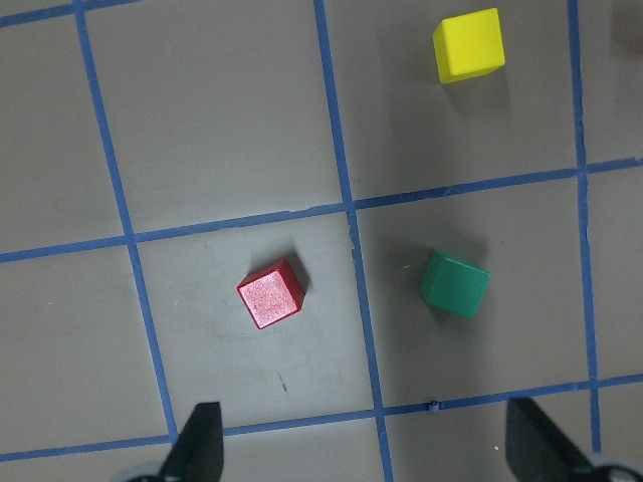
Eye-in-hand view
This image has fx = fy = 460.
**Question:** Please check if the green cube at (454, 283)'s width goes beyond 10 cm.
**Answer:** no

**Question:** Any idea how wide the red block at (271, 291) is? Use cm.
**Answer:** approximately 5.9 cm

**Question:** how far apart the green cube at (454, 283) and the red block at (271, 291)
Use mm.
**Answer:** approximately 181 mm

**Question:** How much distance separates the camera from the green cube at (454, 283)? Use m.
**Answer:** approximately 0.460 m

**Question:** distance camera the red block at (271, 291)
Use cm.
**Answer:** approximately 46.1 cm

